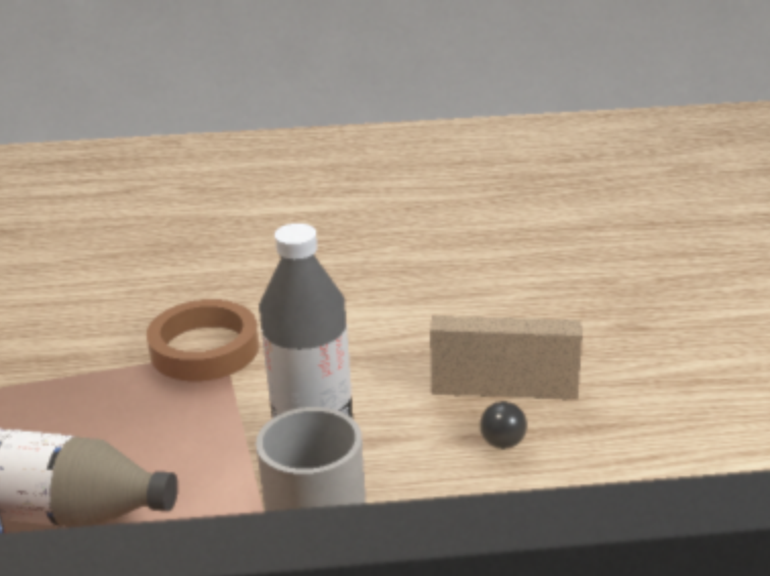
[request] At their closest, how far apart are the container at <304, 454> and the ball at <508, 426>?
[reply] 109mm
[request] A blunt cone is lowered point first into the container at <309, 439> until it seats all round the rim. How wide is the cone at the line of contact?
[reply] 70mm
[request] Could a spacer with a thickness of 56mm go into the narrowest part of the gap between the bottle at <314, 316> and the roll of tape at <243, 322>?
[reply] yes
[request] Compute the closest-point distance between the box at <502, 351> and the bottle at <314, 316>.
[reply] 86mm
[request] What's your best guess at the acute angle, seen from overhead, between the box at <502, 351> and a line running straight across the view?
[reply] 7°
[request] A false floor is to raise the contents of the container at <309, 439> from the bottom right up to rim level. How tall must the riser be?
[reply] 66mm
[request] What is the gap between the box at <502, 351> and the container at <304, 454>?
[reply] 132mm
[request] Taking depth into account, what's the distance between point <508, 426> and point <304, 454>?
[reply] 165mm
